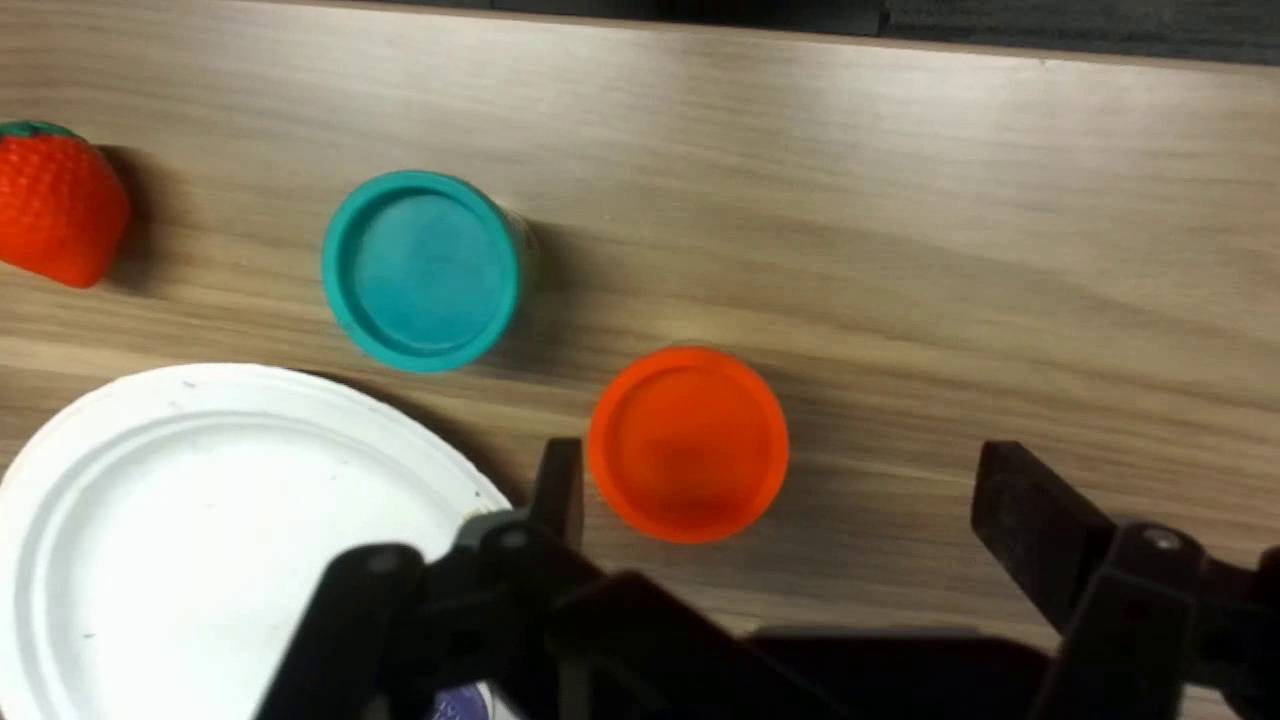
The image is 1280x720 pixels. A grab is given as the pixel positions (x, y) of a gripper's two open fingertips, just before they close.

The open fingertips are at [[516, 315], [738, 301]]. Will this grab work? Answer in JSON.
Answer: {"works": false, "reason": "slips"}

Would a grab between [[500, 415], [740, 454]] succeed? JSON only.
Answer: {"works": false, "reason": "finger_hits_object"}

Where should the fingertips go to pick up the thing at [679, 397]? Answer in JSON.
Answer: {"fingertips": [[570, 402], [817, 439]]}

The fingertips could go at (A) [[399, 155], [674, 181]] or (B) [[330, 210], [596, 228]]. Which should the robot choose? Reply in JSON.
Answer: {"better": "B", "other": "slips"}

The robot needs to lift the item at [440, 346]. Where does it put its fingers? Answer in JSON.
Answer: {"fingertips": [[433, 139], [487, 387]]}

